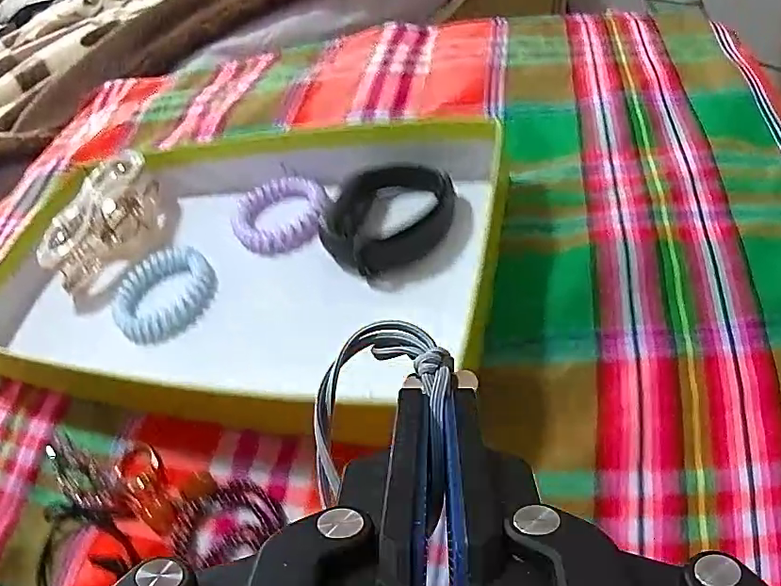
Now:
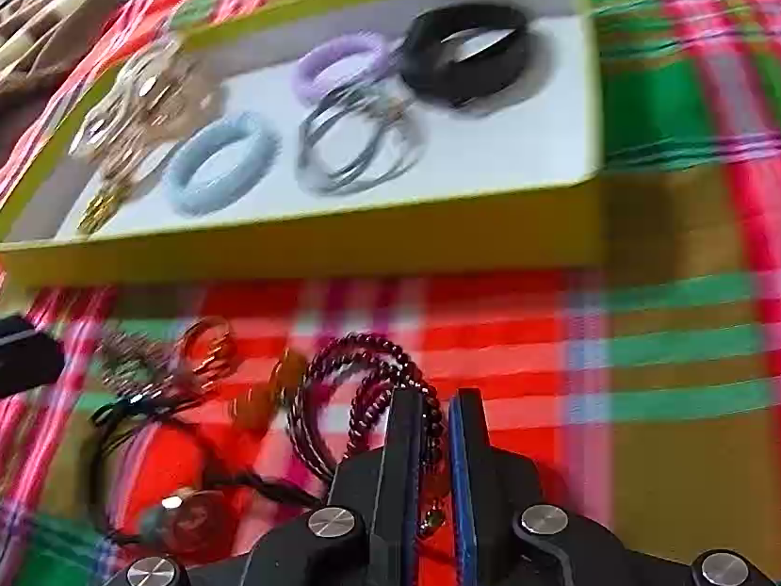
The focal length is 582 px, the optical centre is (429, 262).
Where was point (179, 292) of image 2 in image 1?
[119, 415]
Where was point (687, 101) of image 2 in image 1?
[582, 288]
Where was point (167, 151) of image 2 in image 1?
[121, 269]
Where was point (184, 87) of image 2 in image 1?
[140, 208]
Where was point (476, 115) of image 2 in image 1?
[387, 286]
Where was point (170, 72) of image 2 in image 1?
[129, 192]
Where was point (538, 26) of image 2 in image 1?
[462, 191]
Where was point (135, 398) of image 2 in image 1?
[79, 502]
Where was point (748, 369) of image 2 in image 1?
hidden
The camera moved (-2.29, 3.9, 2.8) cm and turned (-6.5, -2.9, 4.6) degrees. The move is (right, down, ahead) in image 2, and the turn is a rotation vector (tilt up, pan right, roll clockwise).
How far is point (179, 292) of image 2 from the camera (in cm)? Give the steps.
In image 1: (119, 415)
Lens distortion: too large to triangulate
Depth by eye ~ 20.8 cm
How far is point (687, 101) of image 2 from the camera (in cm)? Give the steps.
In image 1: (582, 288)
Lens distortion: too large to triangulate
Depth by eye ~ 19.2 cm
